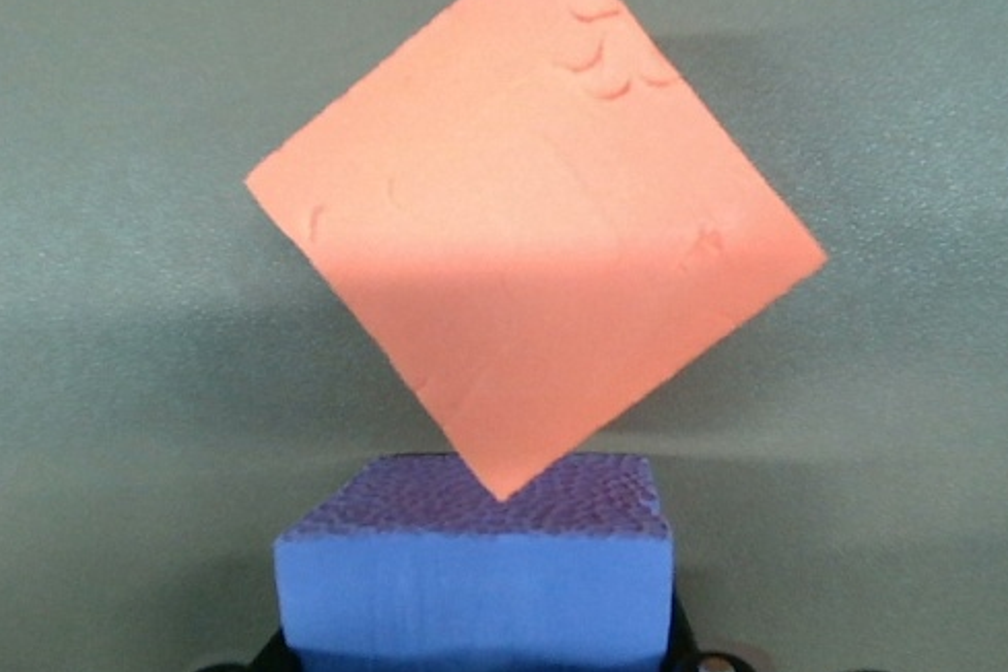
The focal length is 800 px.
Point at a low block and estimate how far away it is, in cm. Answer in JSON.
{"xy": [473, 635], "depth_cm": 11.8}
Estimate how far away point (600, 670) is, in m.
0.116
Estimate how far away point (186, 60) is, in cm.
17.9
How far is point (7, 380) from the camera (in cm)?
18.8
